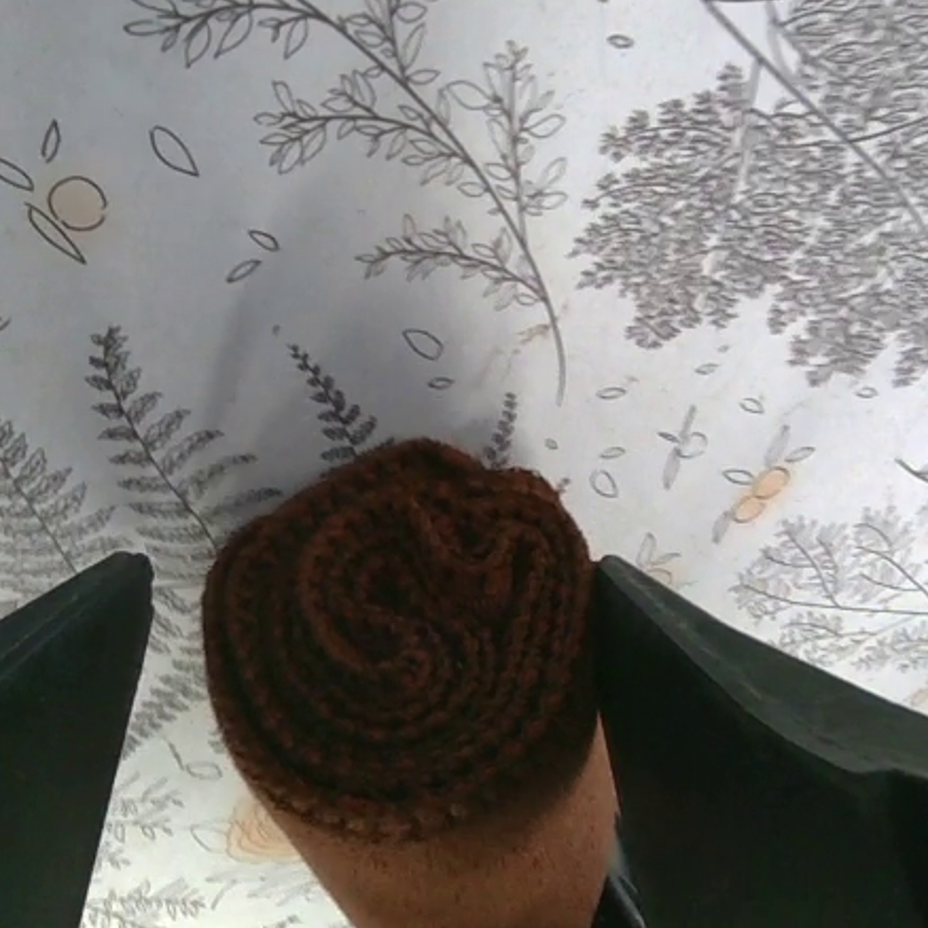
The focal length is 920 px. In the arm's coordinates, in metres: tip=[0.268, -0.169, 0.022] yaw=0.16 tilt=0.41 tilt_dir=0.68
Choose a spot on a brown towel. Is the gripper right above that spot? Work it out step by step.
Brown towel: at (399, 590)
Going straight down, the gripper lands at: (365, 575)
Gap right in the image ≈ 0.004 m
Gap up in the image ≈ 0.003 m
Image right, in the arm's axes = (cos(yaw), sin(yaw)) = (cos(0.16), sin(0.16)) = (0.987, 0.159)
Image up, in the arm's axes = (-sin(yaw), cos(yaw)) = (-0.159, 0.987)
Move = gap right * image right + gap up * image up = 0.004 * (0.987, 0.159) + 0.003 * (-0.159, 0.987) = (0.003, 0.004) m
Target = tip + move = (0.268, -0.169) + (0.003, 0.004) = (0.271, -0.165) m
Length of the move = sqrt(0.003^2 + 0.004^2) = 0.005 m
Lined up (within 0.02 m)? 0.005 < 0.02, so yes
